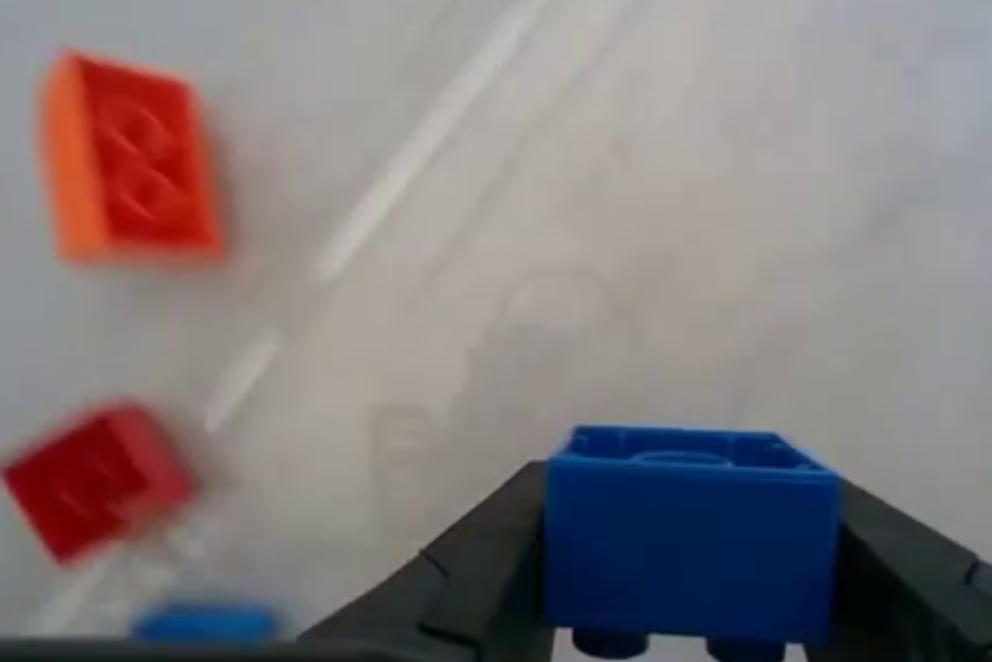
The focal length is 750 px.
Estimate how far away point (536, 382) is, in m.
0.214
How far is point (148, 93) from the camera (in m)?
0.183
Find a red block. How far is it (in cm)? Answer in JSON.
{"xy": [97, 481], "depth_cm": 18.6}
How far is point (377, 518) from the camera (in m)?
0.210
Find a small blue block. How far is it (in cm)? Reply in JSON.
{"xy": [692, 525], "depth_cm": 7.8}
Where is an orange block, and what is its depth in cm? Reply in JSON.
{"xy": [129, 157], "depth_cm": 17.9}
